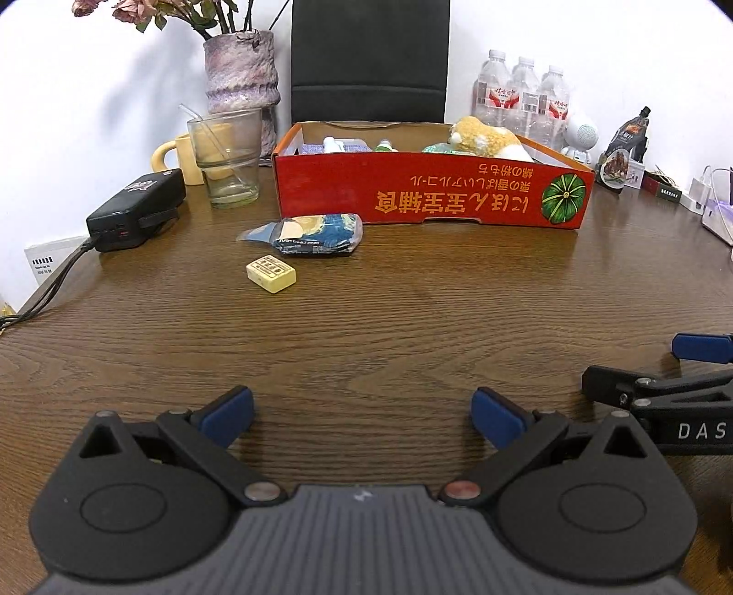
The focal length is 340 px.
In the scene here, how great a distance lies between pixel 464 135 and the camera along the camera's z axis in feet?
1.25

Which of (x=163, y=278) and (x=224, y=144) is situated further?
(x=224, y=144)

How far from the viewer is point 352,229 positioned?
0.27m

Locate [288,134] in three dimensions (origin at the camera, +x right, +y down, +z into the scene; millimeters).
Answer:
(-86, -193, 339)

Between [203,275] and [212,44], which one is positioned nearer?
[203,275]

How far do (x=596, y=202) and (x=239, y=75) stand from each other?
59.7 cm

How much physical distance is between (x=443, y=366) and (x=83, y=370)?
22.0 centimetres

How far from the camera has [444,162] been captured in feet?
0.89

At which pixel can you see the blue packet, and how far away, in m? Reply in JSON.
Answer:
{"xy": [316, 235], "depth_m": 0.268}

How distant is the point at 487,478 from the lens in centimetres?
6.3

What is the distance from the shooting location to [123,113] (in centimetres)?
52.6

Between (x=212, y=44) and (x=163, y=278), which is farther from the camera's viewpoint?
(x=212, y=44)

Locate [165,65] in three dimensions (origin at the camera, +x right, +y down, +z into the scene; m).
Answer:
(-0.414, -0.502, 0.482)

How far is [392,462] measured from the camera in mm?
132

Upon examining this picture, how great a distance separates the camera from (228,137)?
304 millimetres

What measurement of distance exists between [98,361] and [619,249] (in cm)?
48.2

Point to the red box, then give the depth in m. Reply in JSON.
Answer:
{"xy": [431, 197], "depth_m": 0.294}

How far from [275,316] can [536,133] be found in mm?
658

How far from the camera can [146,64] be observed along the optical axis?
471 mm
